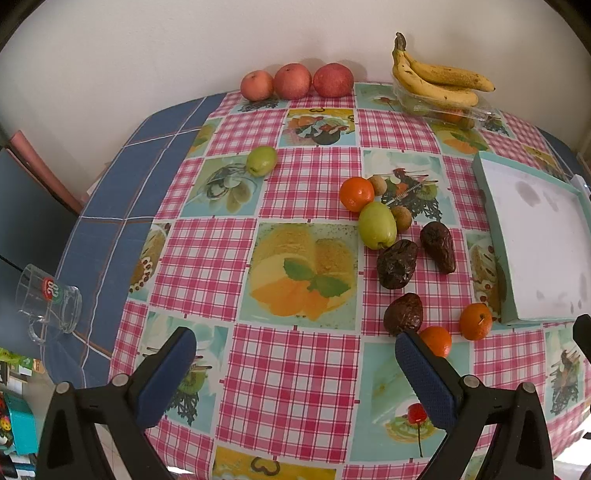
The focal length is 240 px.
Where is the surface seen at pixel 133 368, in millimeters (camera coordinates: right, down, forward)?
(-194, 148, 207)

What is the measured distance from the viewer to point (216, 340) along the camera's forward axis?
8.58 inches

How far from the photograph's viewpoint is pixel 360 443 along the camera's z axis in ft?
0.48

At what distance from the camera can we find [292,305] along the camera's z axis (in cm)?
22.6

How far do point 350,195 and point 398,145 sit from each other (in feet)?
0.47

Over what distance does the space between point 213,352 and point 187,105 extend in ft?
1.94

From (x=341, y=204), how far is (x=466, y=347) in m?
0.21

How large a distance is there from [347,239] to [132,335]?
28.4 centimetres

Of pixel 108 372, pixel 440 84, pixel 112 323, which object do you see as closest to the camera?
pixel 108 372

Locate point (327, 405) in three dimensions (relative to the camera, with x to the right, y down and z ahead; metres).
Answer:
(0.028, 0.142, 0.171)

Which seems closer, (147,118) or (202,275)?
(202,275)

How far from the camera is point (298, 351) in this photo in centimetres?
20.2

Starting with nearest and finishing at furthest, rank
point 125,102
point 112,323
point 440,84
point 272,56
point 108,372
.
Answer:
1. point 108,372
2. point 112,323
3. point 440,84
4. point 272,56
5. point 125,102

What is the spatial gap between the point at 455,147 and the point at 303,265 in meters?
0.30

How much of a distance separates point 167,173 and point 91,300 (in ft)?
0.82

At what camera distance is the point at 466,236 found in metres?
0.23

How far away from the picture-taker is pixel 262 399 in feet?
0.59

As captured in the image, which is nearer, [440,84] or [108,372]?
[108,372]

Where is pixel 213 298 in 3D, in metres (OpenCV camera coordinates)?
(-0.087, 0.061, 0.241)

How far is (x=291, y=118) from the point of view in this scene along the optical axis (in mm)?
374

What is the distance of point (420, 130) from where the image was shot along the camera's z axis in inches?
12.77

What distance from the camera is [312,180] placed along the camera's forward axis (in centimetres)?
30.1

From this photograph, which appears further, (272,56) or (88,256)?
(272,56)
